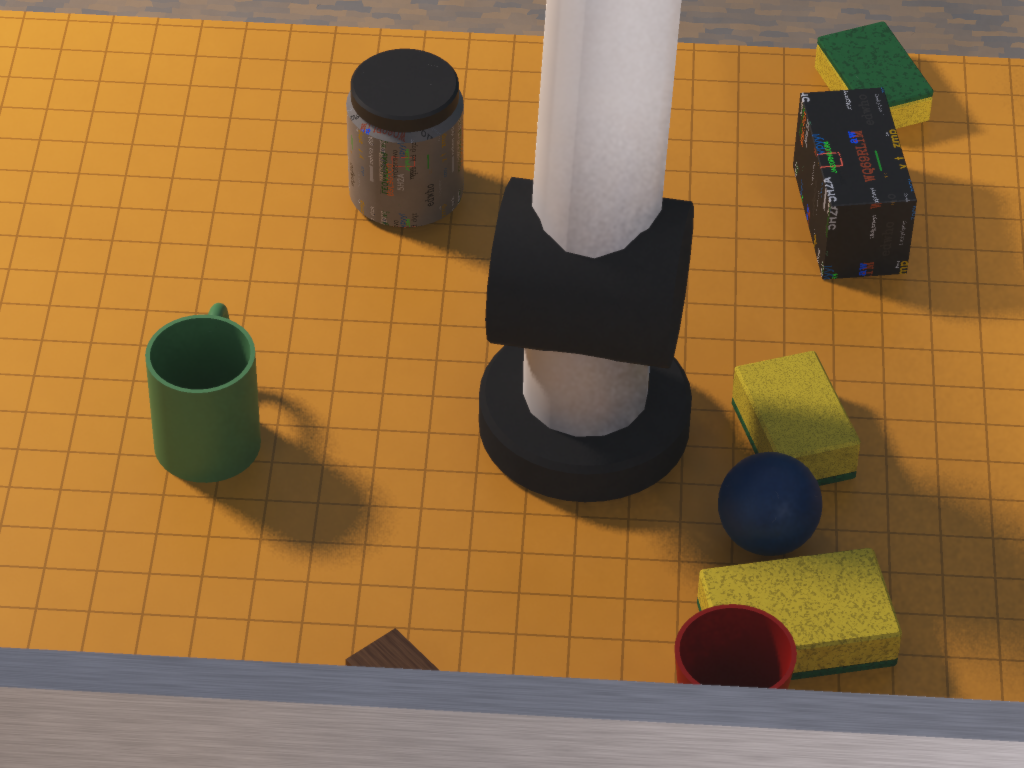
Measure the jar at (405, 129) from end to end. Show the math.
Physical span ≈ 12.5 cm
Edges: (405, 49), (405, 227)
Span in the image = 227 - 49 = 178 px
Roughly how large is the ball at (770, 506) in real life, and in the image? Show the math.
Physical span ≈ 6.5 cm
Edges: (770, 452), (770, 555)
Span in the image = 555 - 452 = 103 px
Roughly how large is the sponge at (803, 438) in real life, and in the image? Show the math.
Physical span ≈ 9.4 cm
Edges: (764, 361), (826, 484)
Span in the image = √((826 - 764)² + (484 - 361)²) = 138 px
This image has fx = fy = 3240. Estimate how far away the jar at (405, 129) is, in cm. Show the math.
Distance = focal length × physical span / span in the image = 3240 × 12.5 / 178 = 227.5 cm
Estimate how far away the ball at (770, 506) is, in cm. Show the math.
Distance = focal length × physical span / span in the image = 3240 × 6.5 / 103 = 204.5 cm
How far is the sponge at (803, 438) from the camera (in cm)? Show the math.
Distance = focal length × physical span / span in the image = 3240 × 9.4 / 138 = 220.7 cm
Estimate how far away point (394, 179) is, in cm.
225.3
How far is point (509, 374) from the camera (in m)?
2.147
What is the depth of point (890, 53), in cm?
238.6
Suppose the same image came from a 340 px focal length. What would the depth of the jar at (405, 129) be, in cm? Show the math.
Distance = focal length × physical span / span in the image = 340 × 12.5 / 178 = 23.9 cm
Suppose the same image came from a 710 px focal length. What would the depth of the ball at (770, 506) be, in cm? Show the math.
Distance = focal length × physical span / span in the image = 710 × 6.5 / 103 = 44.8 cm
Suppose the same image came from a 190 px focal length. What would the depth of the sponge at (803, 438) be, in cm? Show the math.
Distance = focal length × physical span / span in the image = 190 × 9.4 / 138 = 12.9 cm
